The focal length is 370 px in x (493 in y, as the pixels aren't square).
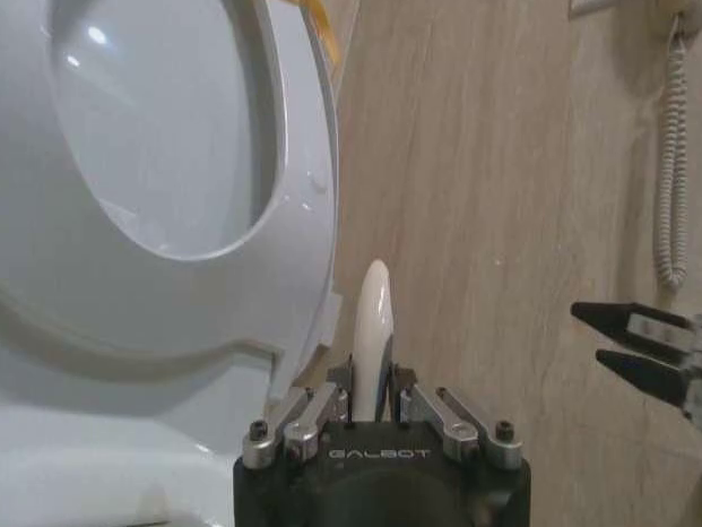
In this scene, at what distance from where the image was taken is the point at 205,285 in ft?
1.04

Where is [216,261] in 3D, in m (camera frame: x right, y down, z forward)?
(-0.116, -0.001, 0.317)

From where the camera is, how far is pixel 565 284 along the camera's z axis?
50.9cm

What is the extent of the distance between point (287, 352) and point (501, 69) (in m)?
0.55

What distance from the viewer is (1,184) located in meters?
0.22

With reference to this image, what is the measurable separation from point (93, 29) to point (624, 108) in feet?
2.15

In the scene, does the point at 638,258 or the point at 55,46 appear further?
the point at 638,258

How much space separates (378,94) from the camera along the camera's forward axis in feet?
2.80

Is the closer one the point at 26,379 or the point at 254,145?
the point at 26,379

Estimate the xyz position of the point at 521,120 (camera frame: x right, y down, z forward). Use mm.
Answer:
(290, -183, 617)

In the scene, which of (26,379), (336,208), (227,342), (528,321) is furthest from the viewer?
(528,321)

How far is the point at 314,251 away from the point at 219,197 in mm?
110

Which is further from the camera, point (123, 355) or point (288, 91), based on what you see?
point (288, 91)

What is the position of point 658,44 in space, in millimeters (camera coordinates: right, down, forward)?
(446, -238, 521)

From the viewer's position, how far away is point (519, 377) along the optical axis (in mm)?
514

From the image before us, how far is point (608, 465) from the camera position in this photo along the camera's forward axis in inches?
16.90

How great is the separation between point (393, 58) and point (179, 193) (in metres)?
0.64

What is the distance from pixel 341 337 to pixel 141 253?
0.48m

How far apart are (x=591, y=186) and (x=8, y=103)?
0.63 m

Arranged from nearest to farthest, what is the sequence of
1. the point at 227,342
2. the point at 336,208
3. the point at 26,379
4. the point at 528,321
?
the point at 26,379 → the point at 227,342 → the point at 336,208 → the point at 528,321

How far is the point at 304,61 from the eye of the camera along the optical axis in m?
0.45

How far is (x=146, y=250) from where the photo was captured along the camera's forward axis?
28.0 centimetres

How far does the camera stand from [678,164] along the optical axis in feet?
1.52
